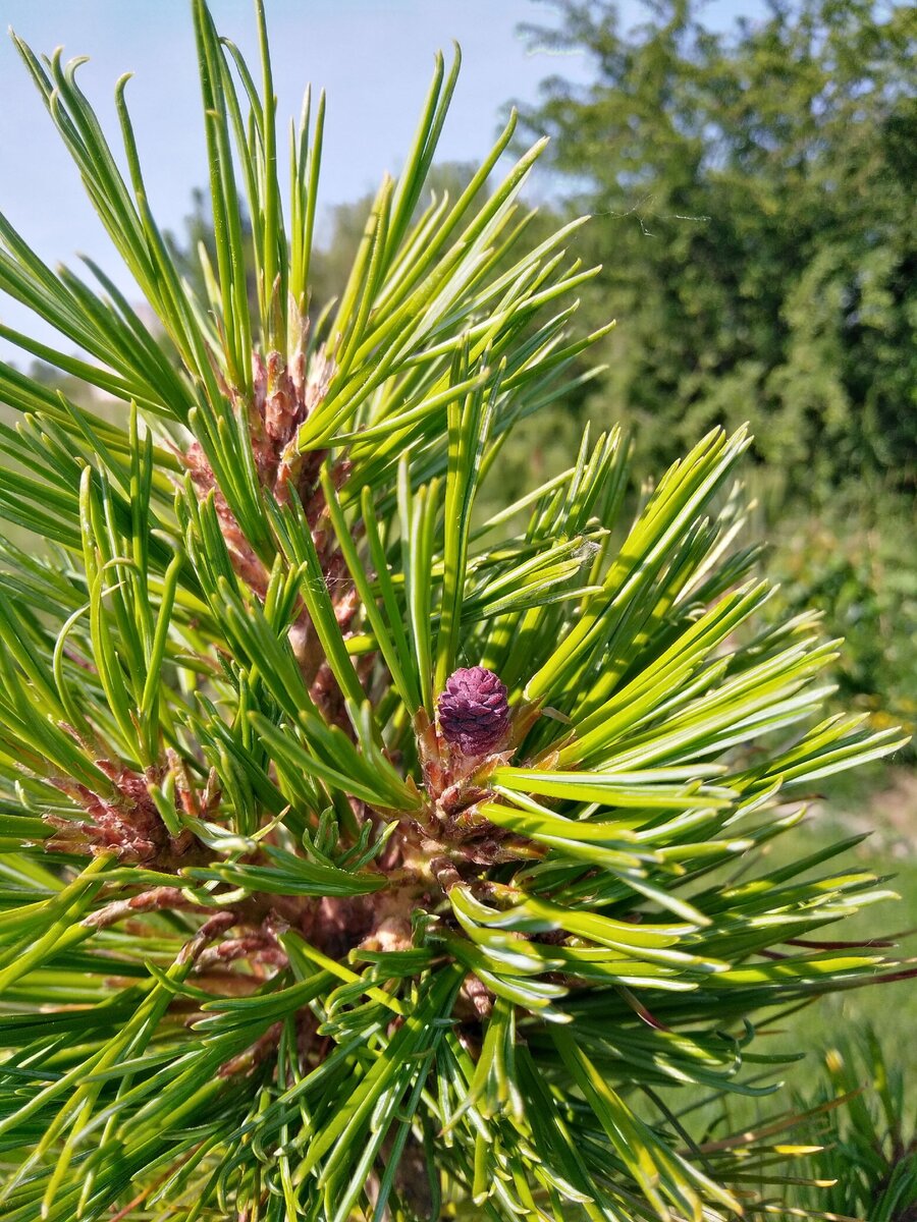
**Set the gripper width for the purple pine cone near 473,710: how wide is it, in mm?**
~13 mm

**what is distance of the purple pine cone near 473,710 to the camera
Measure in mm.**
~223 mm

